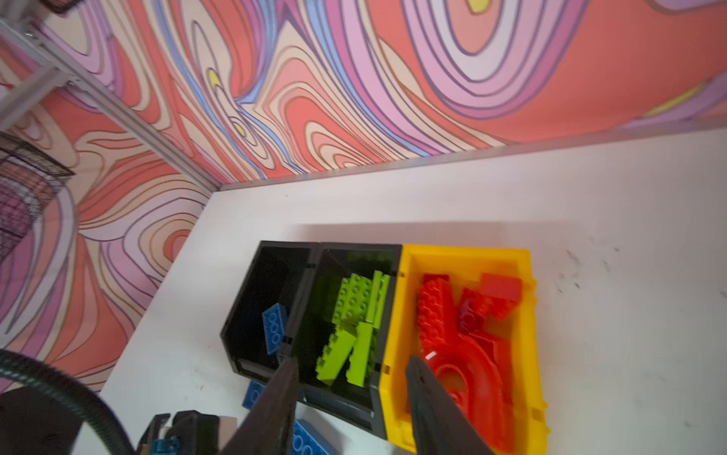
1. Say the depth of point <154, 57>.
About 0.492 m.
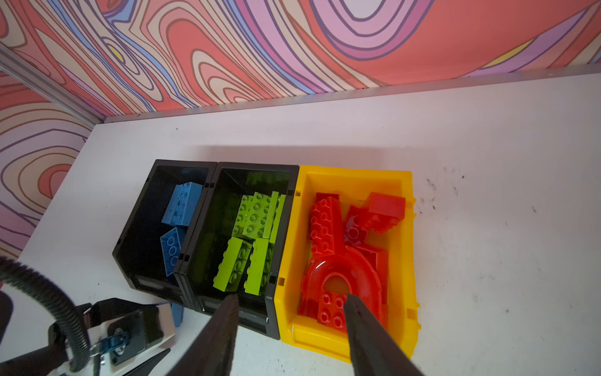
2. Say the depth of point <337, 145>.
About 0.345 m.
